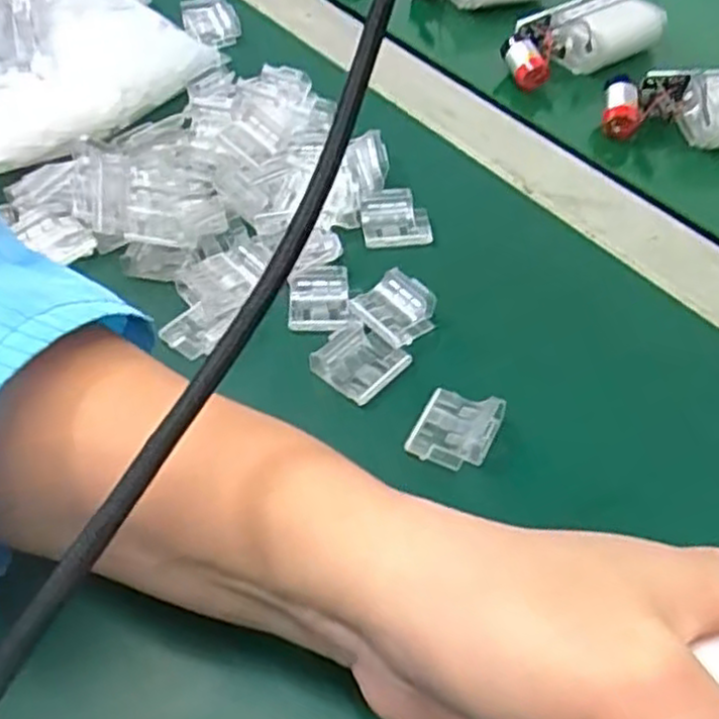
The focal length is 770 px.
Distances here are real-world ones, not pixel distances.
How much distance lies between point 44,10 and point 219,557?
320 millimetres

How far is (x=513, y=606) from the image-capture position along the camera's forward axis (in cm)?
14.3

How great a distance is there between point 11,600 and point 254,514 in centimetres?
9.0

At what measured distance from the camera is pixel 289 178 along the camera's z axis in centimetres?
32.6

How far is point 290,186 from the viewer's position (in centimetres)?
32.6

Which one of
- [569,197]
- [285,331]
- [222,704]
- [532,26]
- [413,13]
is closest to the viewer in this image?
[222,704]

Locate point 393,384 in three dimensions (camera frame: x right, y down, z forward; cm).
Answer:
(1.2, 0.9, 27.7)

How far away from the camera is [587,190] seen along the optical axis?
35.2 cm

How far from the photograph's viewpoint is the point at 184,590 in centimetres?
19.5

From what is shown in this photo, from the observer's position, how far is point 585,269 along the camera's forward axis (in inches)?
12.73

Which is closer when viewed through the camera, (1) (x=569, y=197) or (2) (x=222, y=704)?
(2) (x=222, y=704)

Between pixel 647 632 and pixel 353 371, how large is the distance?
161mm

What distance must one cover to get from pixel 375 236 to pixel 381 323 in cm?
5.6

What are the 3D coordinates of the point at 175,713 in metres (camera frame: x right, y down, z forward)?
(-0.053, 0.101, 0.219)

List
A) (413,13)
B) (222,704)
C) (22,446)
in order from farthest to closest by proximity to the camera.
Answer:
(413,13)
(222,704)
(22,446)

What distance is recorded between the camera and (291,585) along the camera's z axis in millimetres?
172

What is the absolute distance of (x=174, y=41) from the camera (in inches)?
15.75

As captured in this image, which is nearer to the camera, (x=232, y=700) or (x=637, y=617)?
(x=637, y=617)

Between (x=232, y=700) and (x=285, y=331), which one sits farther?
(x=285, y=331)

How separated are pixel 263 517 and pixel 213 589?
0.031 meters

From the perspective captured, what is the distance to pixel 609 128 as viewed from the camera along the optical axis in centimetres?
37.4

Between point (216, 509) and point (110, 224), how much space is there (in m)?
0.174

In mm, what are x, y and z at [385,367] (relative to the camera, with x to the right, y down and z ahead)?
(9, 3, 279)
